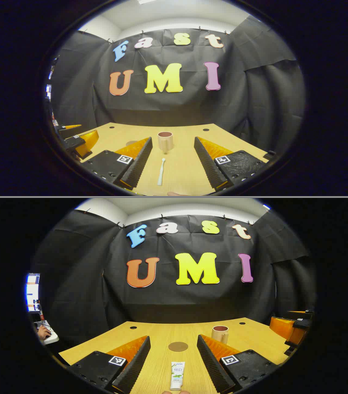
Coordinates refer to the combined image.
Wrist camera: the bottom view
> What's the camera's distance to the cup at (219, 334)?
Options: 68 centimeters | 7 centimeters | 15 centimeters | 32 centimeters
32 centimeters
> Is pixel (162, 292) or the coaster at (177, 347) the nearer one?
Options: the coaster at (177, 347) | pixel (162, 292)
the coaster at (177, 347)
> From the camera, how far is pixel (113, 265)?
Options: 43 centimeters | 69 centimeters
69 centimeters
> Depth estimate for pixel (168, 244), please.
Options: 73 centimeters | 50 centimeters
73 centimeters
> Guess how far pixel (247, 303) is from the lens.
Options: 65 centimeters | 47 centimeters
65 centimeters
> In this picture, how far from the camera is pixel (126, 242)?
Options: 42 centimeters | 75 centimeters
75 centimeters
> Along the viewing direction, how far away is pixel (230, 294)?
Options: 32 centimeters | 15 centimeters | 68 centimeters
68 centimeters
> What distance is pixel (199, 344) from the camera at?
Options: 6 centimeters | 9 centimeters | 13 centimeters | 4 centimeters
13 centimeters
